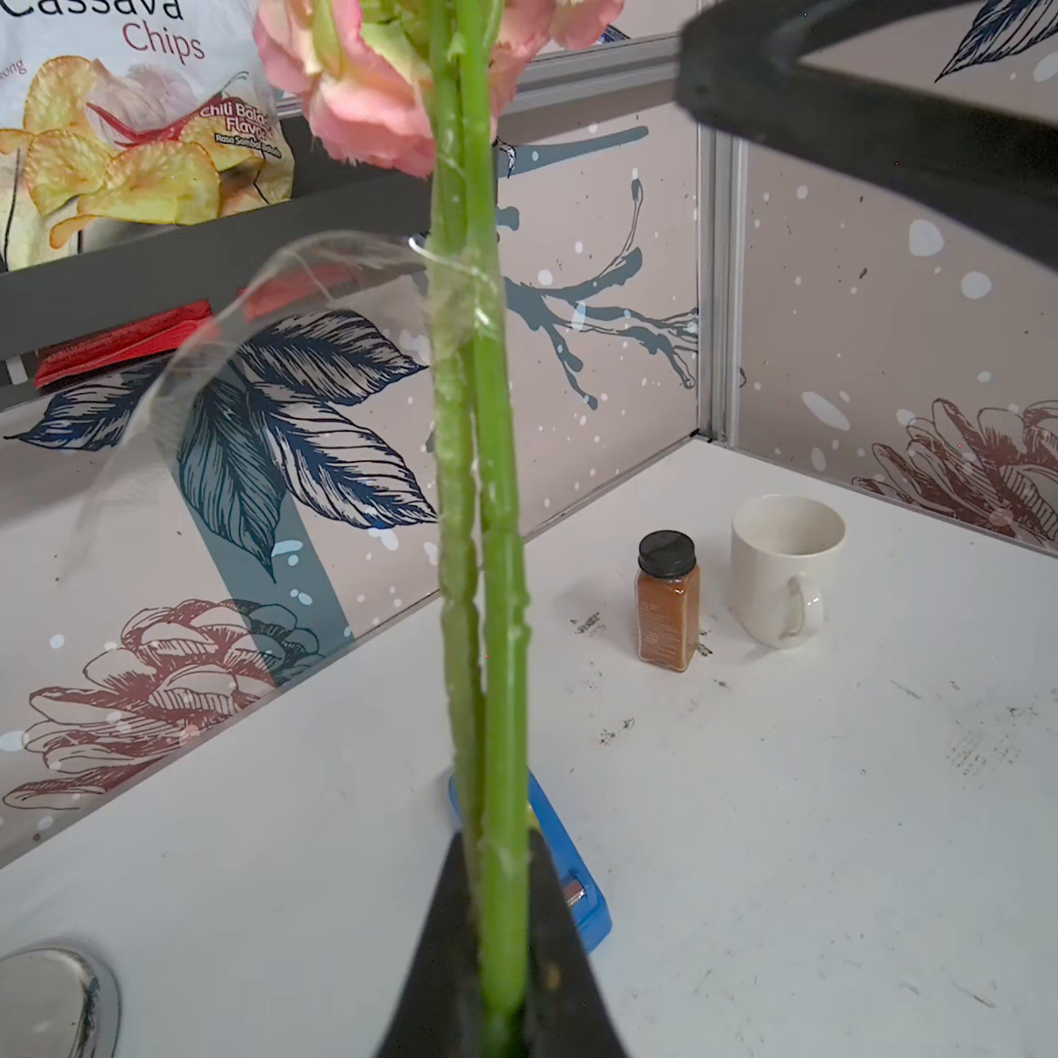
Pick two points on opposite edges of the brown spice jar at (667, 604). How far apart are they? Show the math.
Physical size ≈ 11.4 cm
Opposite edges: (667, 530), (667, 669)
Size in pixels = 669 - 530 = 139 px
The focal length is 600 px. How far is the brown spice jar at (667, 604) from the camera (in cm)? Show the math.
Distance from the camera = focal length × physical size / size in pixels = 600 × 11.4 / 139 = 49.2 cm
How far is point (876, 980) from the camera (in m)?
0.314
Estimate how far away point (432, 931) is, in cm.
7.3
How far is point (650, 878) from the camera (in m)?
0.374
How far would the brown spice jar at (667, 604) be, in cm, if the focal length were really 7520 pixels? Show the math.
Distance from the camera = focal length × physical size / size in pixels = 7520 × 11.4 / 139 = 616.7 cm
